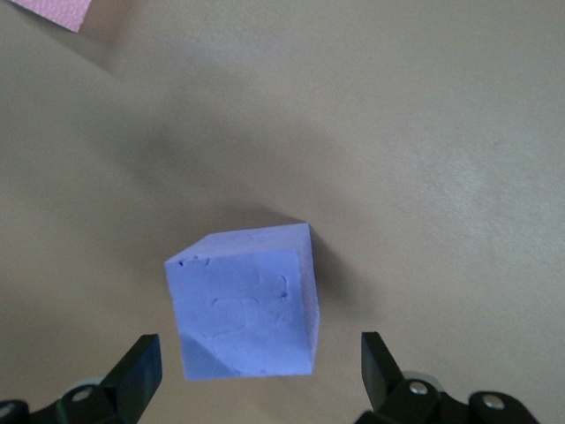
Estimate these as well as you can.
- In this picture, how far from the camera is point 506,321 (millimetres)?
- I'd estimate 189 millimetres.
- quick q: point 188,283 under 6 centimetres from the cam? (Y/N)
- N
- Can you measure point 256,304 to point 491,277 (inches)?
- Just about 5.3 inches.
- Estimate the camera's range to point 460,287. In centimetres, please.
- The depth is 19.0 centimetres.
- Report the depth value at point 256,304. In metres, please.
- Close to 0.139 metres.
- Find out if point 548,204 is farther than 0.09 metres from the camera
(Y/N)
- Y
